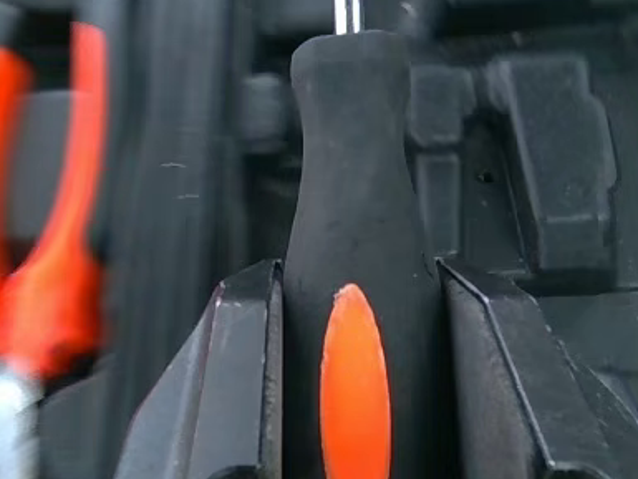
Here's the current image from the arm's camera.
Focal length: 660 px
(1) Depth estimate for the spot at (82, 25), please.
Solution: 6.5 in
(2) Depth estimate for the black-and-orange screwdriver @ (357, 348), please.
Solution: 3.1 in
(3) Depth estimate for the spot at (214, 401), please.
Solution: 2.5 in
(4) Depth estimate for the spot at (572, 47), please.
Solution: 6.3 in
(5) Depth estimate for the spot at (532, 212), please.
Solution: 5.1 in
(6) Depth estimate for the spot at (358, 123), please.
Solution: 3.6 in
